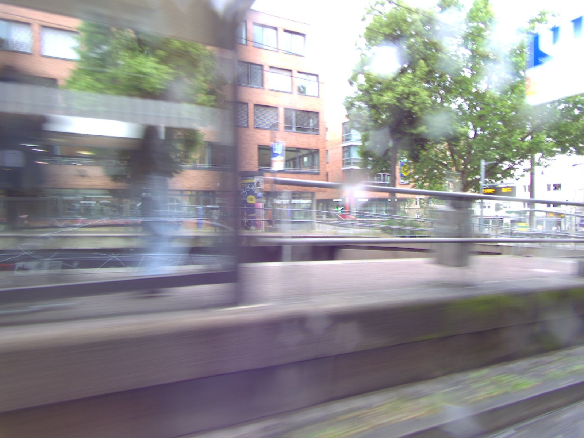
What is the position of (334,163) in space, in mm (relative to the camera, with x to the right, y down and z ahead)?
(6261, -7788, 53072)

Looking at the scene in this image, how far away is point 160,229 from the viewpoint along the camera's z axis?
113 inches

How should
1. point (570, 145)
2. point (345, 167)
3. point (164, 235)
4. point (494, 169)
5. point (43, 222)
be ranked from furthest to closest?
point (345, 167) → point (494, 169) → point (570, 145) → point (164, 235) → point (43, 222)

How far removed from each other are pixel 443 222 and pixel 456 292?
2.21ft

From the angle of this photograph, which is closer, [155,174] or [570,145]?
[155,174]

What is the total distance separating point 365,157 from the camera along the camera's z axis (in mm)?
25091

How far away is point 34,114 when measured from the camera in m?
2.06

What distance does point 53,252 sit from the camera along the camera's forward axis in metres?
2.26

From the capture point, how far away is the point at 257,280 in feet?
13.6

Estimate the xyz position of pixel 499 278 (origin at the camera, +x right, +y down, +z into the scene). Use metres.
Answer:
(2.63, 0.72, 4.62)

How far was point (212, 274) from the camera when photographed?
8.96 ft

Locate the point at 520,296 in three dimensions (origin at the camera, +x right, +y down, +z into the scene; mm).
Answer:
(2314, 750, 3689)

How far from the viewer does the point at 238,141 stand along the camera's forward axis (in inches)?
97.0

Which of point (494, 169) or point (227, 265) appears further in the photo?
point (494, 169)

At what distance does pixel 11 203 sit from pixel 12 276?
1.40 feet

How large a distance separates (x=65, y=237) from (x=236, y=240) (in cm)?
103

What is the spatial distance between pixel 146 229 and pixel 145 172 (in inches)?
17.3

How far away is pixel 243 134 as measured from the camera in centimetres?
246

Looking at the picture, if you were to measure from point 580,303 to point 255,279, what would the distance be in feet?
12.2

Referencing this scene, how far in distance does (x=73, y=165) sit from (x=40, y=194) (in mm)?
352

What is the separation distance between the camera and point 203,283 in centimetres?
393

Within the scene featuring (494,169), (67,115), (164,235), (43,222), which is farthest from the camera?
(494,169)
